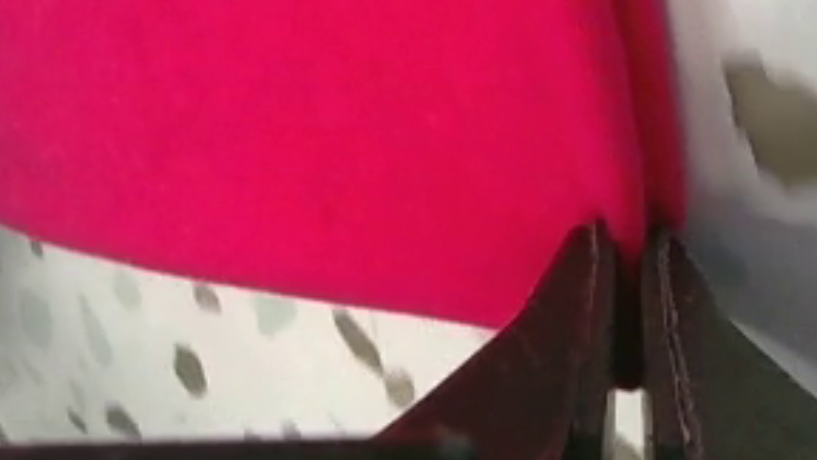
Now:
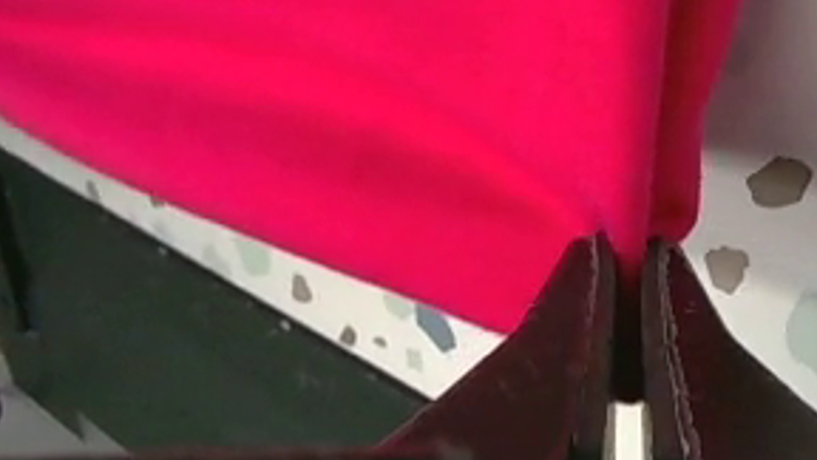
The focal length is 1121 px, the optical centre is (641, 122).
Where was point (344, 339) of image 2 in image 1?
out of view
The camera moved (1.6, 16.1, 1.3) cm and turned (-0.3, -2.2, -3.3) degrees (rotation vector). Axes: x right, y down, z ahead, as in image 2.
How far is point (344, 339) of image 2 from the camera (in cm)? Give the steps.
Same point in image 1: out of view, so can't triangulate
Depth by eye ~ 30.2 cm
